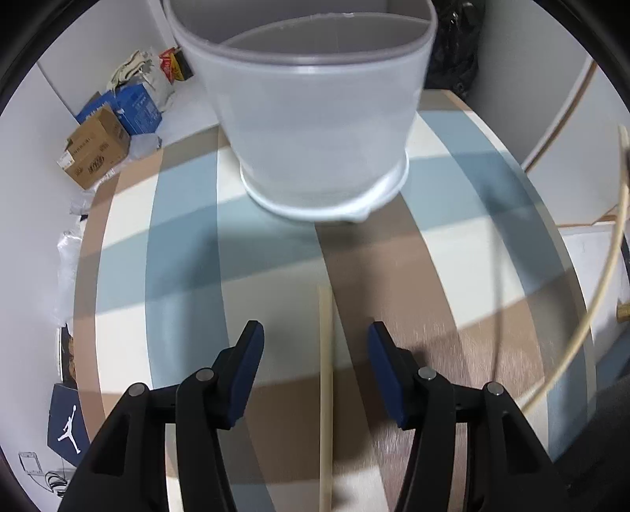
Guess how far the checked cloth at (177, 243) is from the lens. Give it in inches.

6.1 in

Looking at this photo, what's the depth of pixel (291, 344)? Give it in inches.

5.0 in

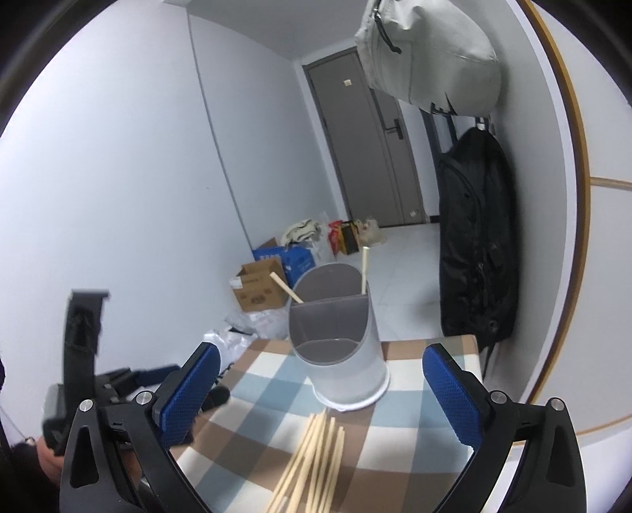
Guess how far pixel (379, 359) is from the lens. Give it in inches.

11.8 in

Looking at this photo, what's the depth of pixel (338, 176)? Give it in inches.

97.6 in

